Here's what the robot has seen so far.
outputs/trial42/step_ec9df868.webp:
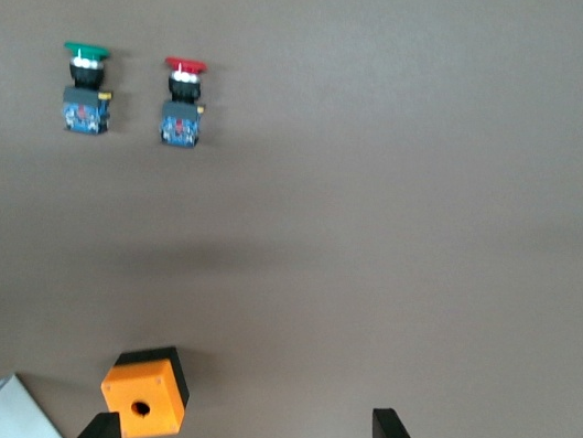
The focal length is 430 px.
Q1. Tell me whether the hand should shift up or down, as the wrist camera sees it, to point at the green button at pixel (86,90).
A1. up

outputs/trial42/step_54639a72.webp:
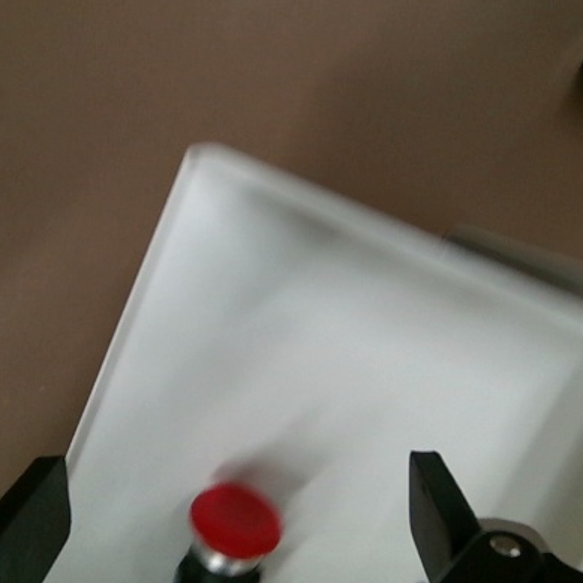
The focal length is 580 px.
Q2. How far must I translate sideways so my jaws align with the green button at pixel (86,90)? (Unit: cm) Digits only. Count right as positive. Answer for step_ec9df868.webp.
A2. -16.5

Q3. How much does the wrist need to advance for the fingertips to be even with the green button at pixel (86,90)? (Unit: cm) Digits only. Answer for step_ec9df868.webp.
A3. 26.0

